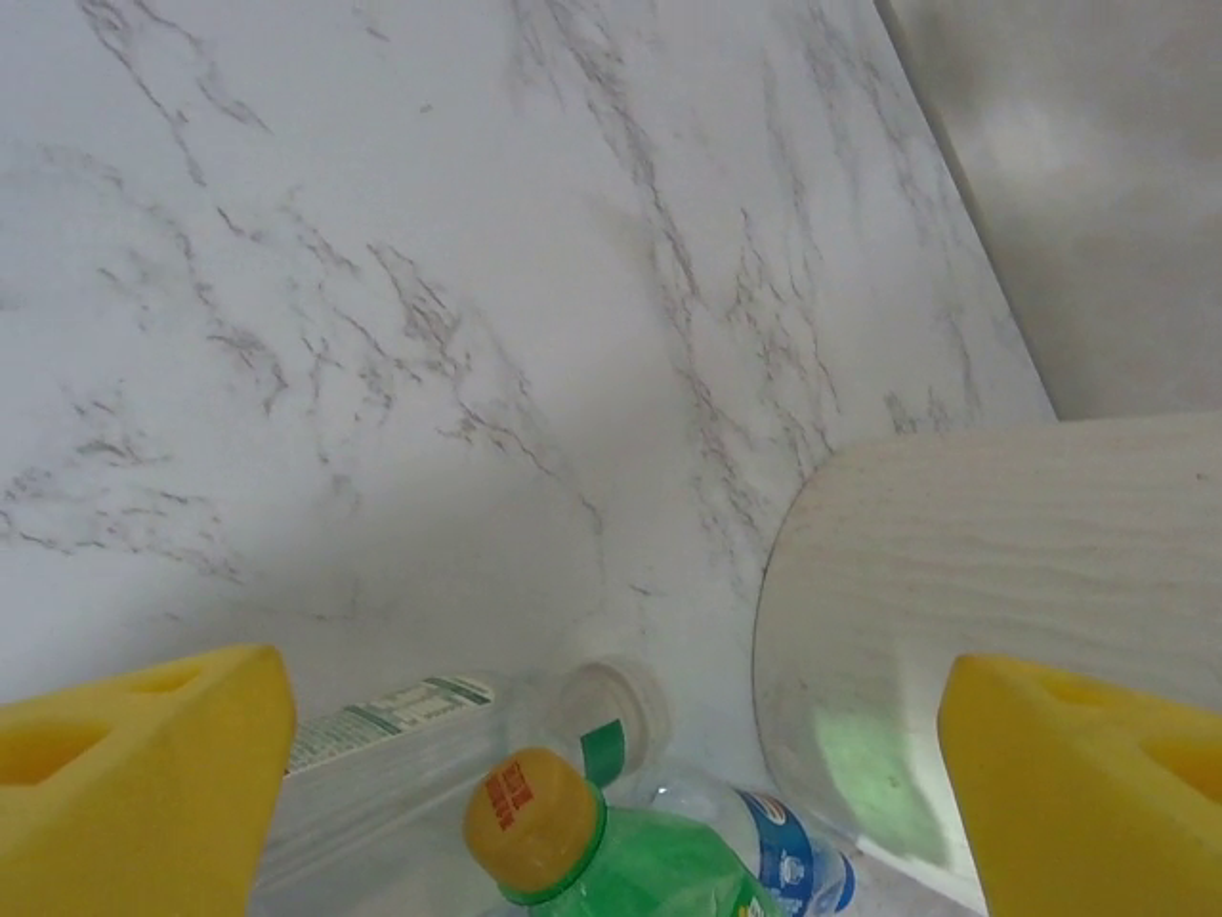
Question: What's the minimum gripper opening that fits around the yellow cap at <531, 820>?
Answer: Approx. 30 mm

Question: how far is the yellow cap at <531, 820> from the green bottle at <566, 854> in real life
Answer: Approx. 12 mm

